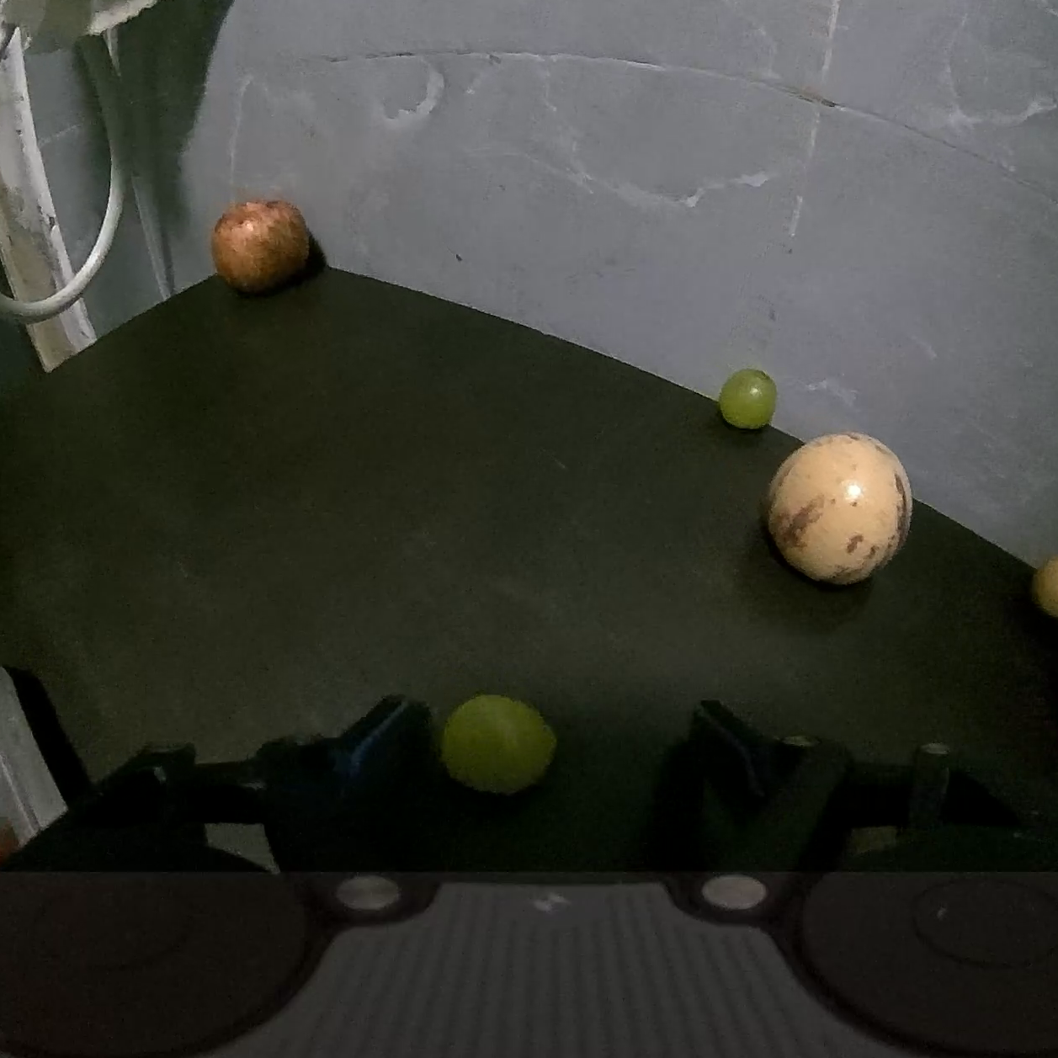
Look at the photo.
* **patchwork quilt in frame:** no
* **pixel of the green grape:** 499,743
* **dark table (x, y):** 343,499
